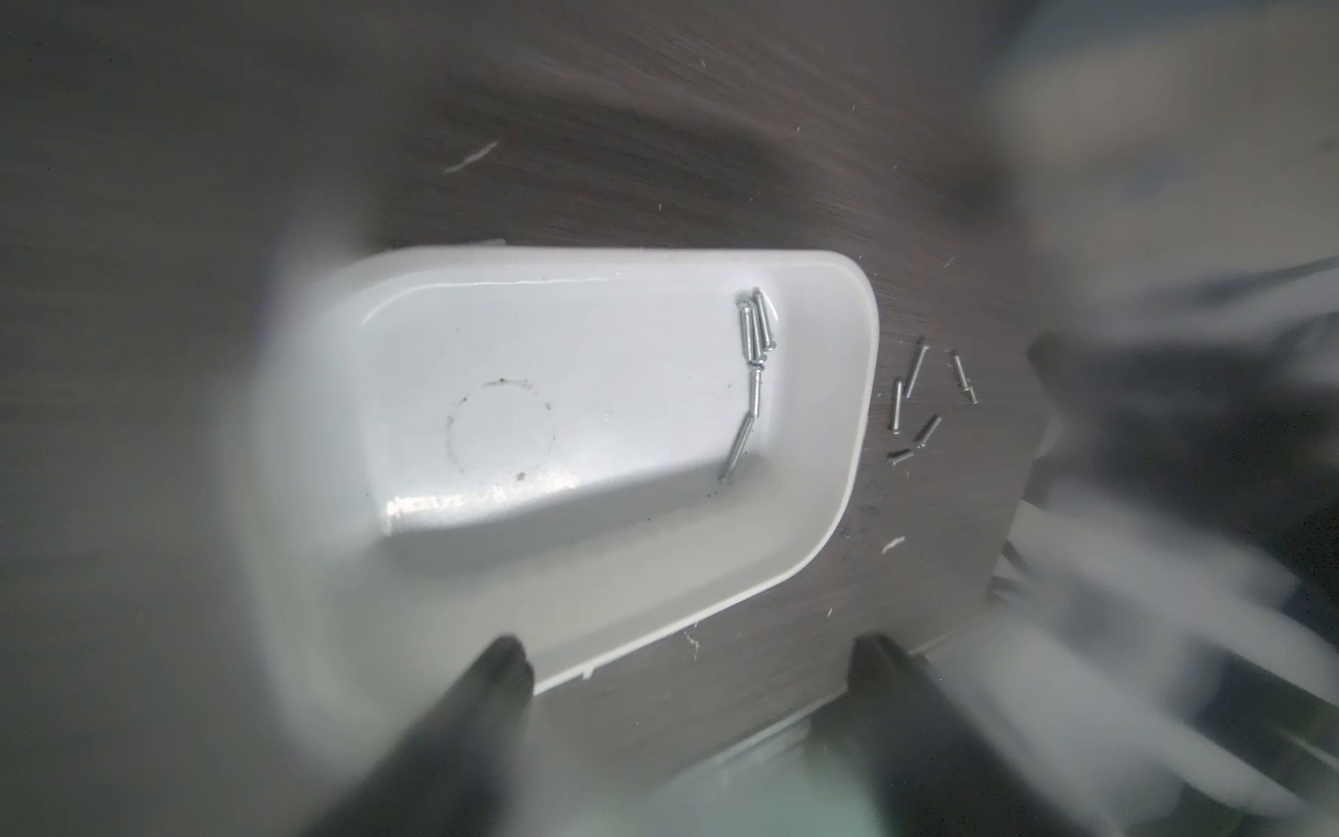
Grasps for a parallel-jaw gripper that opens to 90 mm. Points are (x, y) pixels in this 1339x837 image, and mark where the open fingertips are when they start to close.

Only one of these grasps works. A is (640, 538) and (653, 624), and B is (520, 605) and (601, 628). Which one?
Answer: A

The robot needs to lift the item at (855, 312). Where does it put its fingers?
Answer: [[570, 187], [590, 318]]

